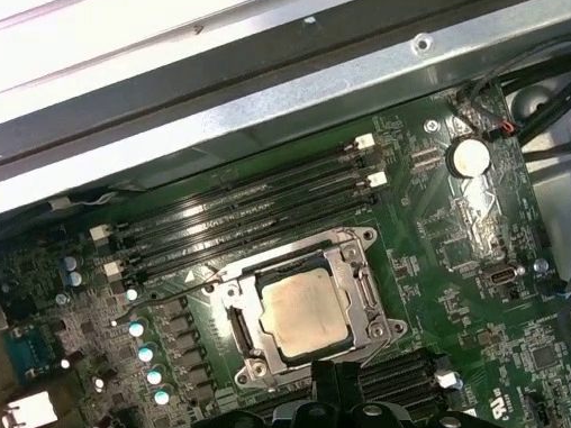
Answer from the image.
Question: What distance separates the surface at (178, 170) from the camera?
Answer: 229 millimetres.

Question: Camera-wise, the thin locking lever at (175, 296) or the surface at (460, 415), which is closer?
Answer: The surface at (460, 415).

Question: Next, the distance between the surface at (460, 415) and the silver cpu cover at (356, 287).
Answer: 136 millimetres.

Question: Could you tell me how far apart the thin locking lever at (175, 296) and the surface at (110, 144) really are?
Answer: 165 millimetres.

